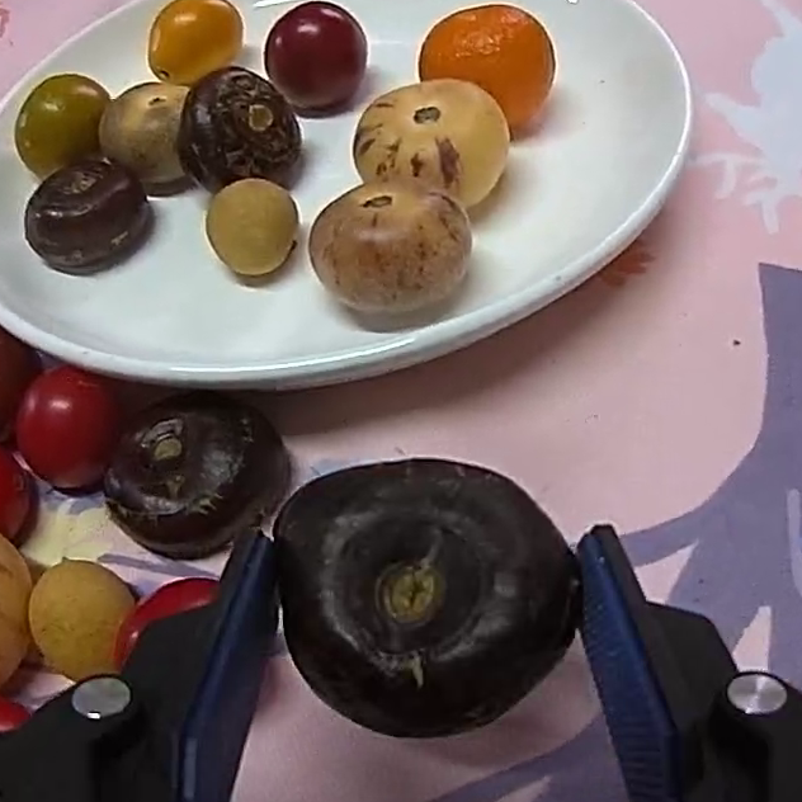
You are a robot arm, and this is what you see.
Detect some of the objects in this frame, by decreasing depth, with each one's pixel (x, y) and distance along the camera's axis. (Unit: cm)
1. red cherry tomato: [316, 52], 26.0 cm
2. green cherry tomato: [57, 123], 24.5 cm
3. small yellow longan: [251, 223], 21.4 cm
4. red cherry tomato: [69, 419], 17.6 cm
5. small yellow longan: [78, 609], 14.7 cm
6. red cherry tomato: [179, 595], 14.5 cm

